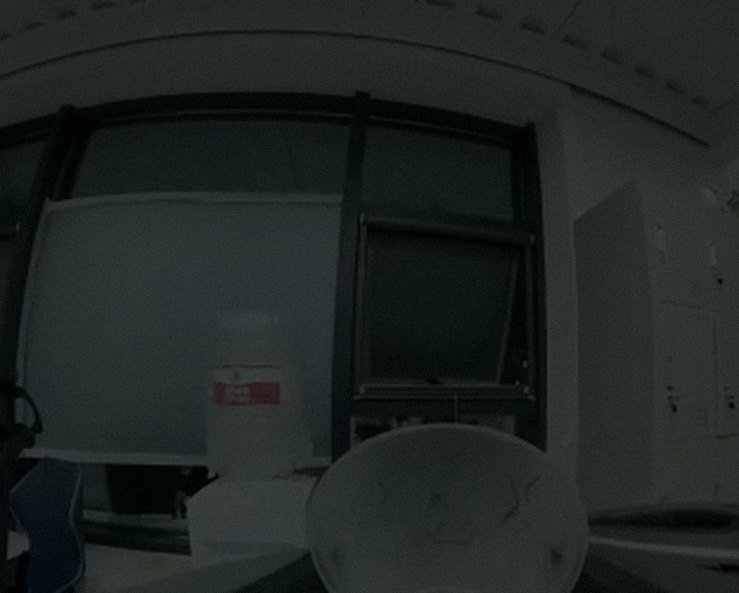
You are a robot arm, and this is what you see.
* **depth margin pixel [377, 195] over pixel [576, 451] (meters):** 0.69
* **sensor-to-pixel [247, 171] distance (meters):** 1.84
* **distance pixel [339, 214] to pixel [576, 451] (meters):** 1.42
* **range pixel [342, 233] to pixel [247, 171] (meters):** 0.66
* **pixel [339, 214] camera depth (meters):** 1.63
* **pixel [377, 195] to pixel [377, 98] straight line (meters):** 0.53
